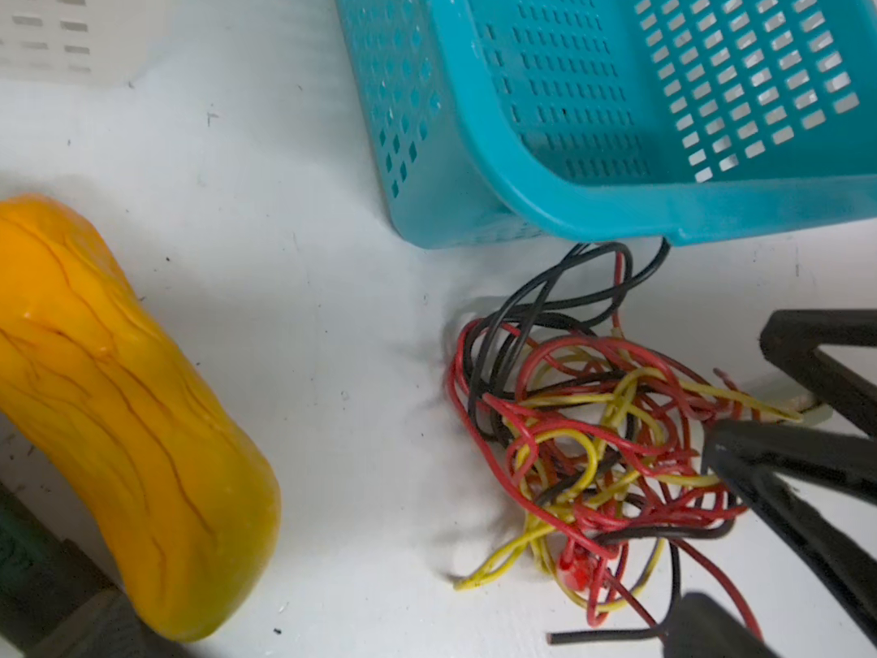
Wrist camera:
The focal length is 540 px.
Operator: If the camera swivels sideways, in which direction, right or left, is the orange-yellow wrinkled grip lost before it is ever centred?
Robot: right
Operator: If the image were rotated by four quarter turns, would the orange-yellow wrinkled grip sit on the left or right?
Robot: left
